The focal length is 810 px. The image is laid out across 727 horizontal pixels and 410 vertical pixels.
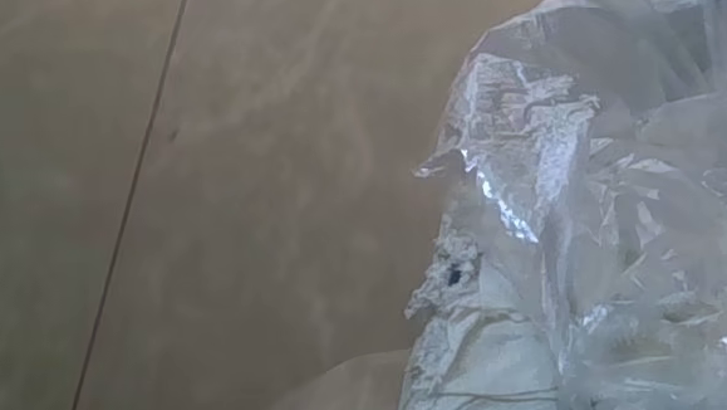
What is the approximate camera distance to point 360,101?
86.8cm

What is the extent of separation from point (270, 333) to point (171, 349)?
0.09 meters

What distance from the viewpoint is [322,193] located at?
82.9 cm

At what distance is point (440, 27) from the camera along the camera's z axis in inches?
35.14

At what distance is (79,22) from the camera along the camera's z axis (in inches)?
38.54

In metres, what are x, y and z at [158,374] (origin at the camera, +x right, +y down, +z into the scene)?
(-0.188, 0.158, 0.778)

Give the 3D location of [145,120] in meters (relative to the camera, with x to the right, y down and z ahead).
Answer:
(-0.231, -0.090, 0.904)

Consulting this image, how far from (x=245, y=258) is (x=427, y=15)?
334mm

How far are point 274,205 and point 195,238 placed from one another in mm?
84

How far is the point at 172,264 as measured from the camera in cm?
82.3

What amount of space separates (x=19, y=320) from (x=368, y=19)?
0.47 metres

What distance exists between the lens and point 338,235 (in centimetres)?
80.5

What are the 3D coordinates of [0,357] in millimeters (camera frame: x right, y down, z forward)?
(-342, 146, 813)

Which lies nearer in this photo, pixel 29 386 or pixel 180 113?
pixel 29 386

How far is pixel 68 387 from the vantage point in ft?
2.58

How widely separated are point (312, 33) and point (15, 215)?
1.188 feet

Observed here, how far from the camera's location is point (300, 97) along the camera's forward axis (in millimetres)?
884

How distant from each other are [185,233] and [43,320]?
0.15m

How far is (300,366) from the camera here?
0.76m
